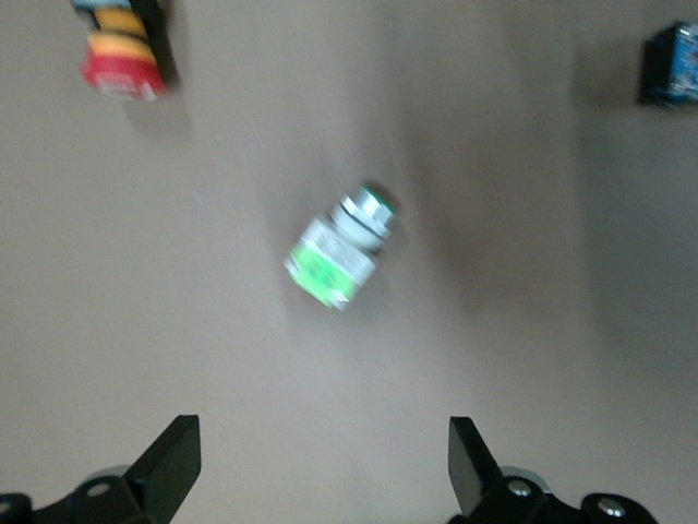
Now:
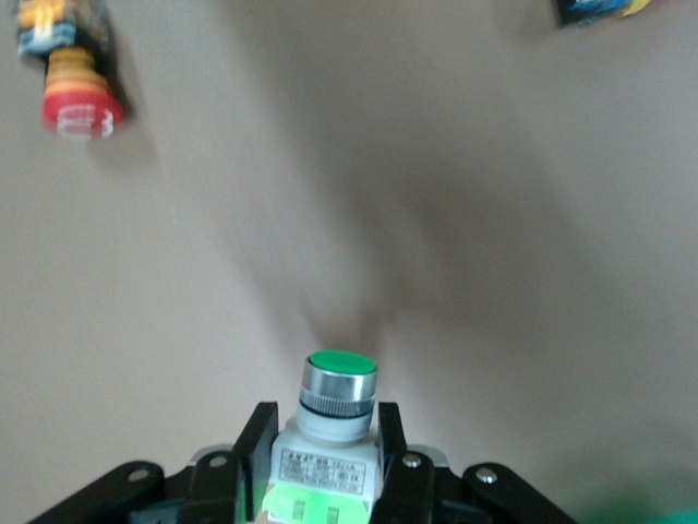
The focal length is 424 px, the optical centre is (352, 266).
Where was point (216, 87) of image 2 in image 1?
[265, 75]
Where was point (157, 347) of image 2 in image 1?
[161, 313]
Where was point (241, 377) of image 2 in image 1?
[233, 359]
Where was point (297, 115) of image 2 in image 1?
[341, 125]
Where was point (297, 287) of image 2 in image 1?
[302, 293]
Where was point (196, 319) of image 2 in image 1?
[202, 297]
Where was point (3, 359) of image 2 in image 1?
[19, 287]
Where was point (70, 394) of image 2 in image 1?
[75, 333]
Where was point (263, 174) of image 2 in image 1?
[294, 177]
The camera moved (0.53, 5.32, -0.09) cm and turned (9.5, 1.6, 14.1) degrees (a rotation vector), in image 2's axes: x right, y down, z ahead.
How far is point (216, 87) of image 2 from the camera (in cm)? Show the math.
Same point in image 1: (265, 75)
Lens distortion: small
Without the rotation = (265, 75) rotated by (-9.5, -1.6, -14.1) degrees = (224, 179)
Shift in y = 179 - 87 = 92 px
Pixels from centre = 179 - 266 = -87 px
Depth = (focal length * move down - pixels from centre * move ahead) / shift = (424 * 5.32 - (-87) * (-0.09)) / 92 = (2255.68 - 7.83) / 92 = 2247.85 / 92 = 24.4 cm
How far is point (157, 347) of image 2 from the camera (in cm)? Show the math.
Same point in image 1: (161, 313)
Lens distortion: small
Without the rotation = (161, 313) rotated by (-9.5, -1.6, -14.1) degrees = (165, 437)
Shift in y = 437 - 347 = 90 px
Pixels from centre = 437 - 266 = 171 px
Depth = (focal length * move down - pixels from centre * move ahead) / shift = (424 * 5.32 - 171 * (-0.09)) / 90 = (2255.68 - (-15.39)) / 90 = 2271.07 / 90 = 25.2 cm
